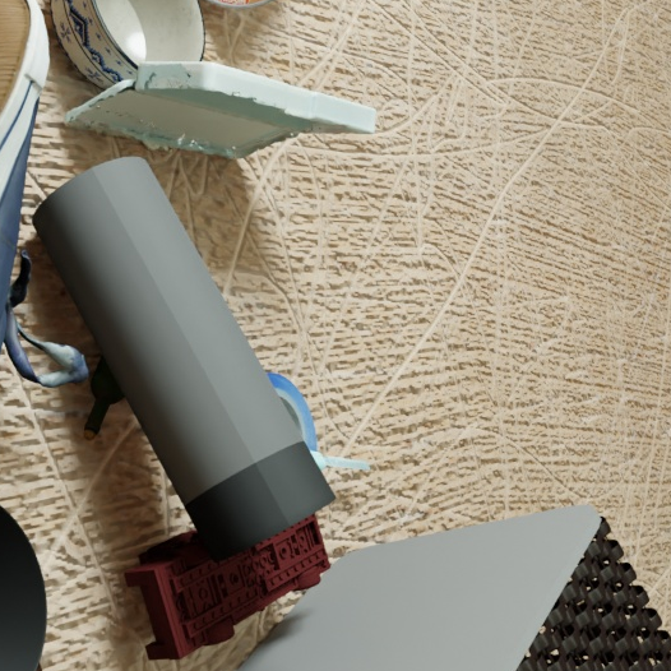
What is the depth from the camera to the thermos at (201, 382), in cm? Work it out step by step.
Opposite edges: (81, 173), (276, 536)
Actual span across the line of sight: about 25.1 cm
Span in pixels = sqrt((276 - 81)^2 + (536 - 173)^2) = 412 px
Focal length: about 1170 px
Depth = focal length * actual span / span in pixels = 1170 * 25.1 / 412 = 71.3 cm
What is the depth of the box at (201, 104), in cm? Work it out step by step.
Opposite edges: (103, 90), (370, 134)
Actual span across the line of sight: about 18.8 cm
Span in pixels = sqrt((370 - 103)^2 + (134 - 90)^2) = 271 px
Depth = focal length * actual span / span in pixels = 1170 * 18.8 / 271 = 81.2 cm
